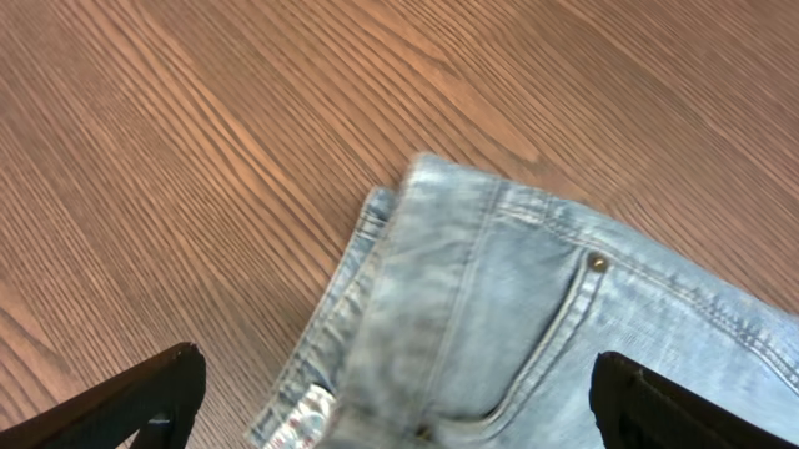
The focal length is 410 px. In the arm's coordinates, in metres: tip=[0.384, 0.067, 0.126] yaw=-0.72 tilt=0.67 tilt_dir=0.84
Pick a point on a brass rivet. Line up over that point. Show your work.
Brass rivet: at (597, 262)
Where the gripper would land: (397, 336)
Gap right in the image ≈ 0.113 m
Gap up in the image ≈ 0.042 m
Image right, in the arm's axes = (cos(yaw), sin(yaw)) = (cos(-0.72), sin(-0.72)) = (0.752, -0.659)
Image up, in the arm's axes = (-sin(yaw), cos(yaw)) = (0.659, 0.752)
Move = gap right × image right + gap up × image up = 0.113 × (0.752, -0.659) + 0.042 × (0.659, 0.752) = (0.113, -0.043) m
New position = tip + move = (0.384, 0.067) + (0.113, -0.043) = (0.497, 0.024) m
Length of the move = √(0.113² + (-0.043)²) = 0.121 m
Lined up to begin with (within 0.02 m)? 0.121 ≥ 0.02, so no
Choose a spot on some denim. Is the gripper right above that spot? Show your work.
Denim: at (495, 284)
Where the gripper would land: (397, 336)
Gap right in the image ≈ 0.055 m
Gap up in the image ≈ 0.030 m
Image right, in the arm's axes = (cos(yaw), sin(yaw)) = (cos(-0.72), sin(-0.72)) = (0.752, -0.659)
Image up, in the arm's axes = (-sin(yaw), cos(yaw)) = (0.659, 0.752)
Move = gap right × image right + gap up × image up = 0.055 × (0.752, -0.659) + 0.030 × (0.659, 0.752) = (0.061, -0.014) m
New position = tip + move = (0.384, 0.067) + (0.061, -0.014) = (0.445, 0.053) m
Length of the move = √(0.061² + (-0.014)²) = 0.063 m
Lined up (within 0.02 m)? 0.063 ≥ 0.02, so no
